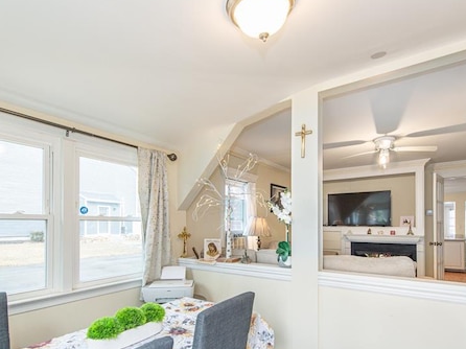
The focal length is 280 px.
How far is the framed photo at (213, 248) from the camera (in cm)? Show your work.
Edges: (211, 238), (211, 260)
Actual span ≈ 25.2 cm
Span in pixels = 260 − 238 = 22 px
Depth = focal length × actual span / span in pixels = 280 × 25.2 / 22 = 320.7 cm
